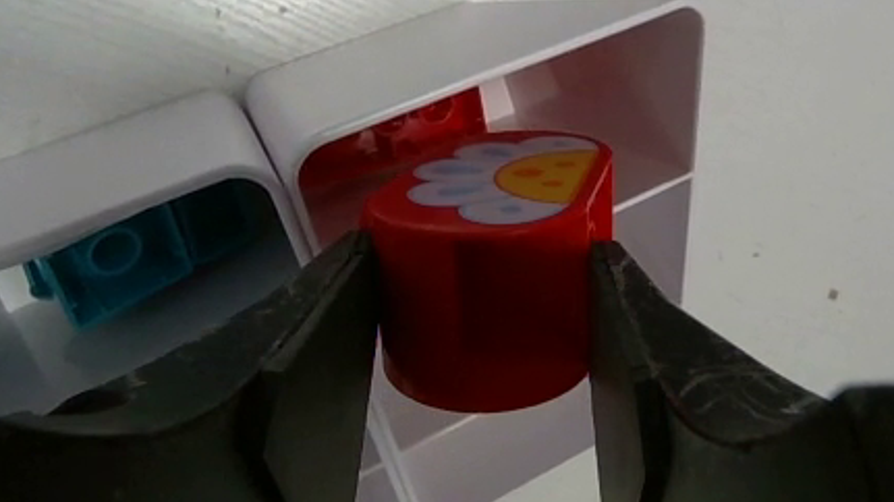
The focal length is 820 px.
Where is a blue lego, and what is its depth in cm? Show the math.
Pixel: (152, 249)
Edge pixels: (50, 298), (254, 207)
Size in the image = √((254 − 50)² + (298 − 207)²) = 223 px
Actual size ≈ 5.7 cm
Depth = focal length × actual size ÷ size in the image = 820 × 5.7 ÷ 223 = 21.0 cm
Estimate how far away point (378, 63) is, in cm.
21.0
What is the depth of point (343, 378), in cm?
10.8
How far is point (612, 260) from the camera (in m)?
0.128
